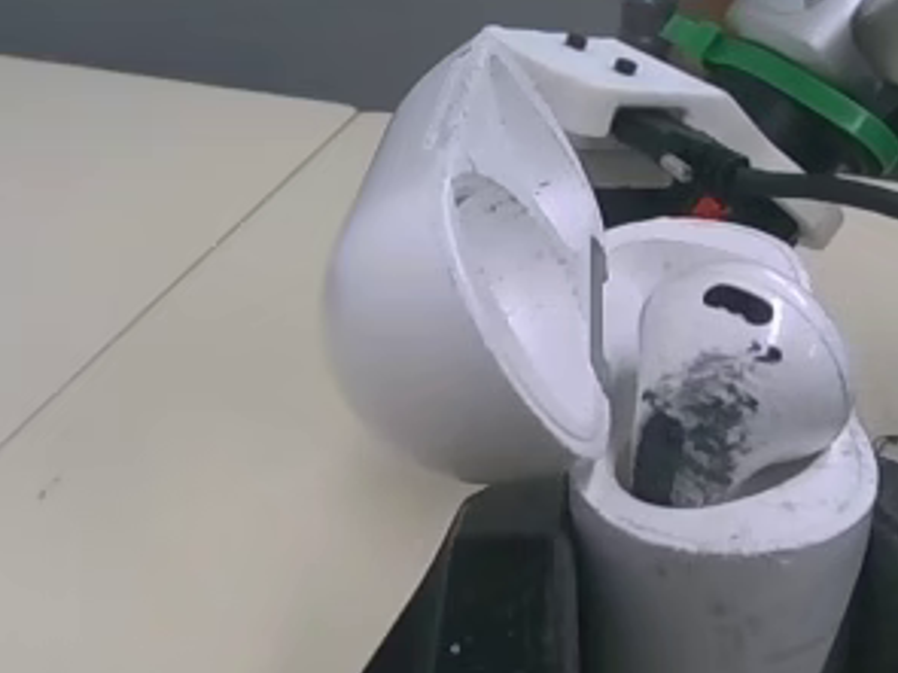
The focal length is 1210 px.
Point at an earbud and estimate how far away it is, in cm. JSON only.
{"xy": [744, 369], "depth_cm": 7.6}
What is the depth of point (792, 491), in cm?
7.4
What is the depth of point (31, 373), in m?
0.37
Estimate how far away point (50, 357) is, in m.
0.38
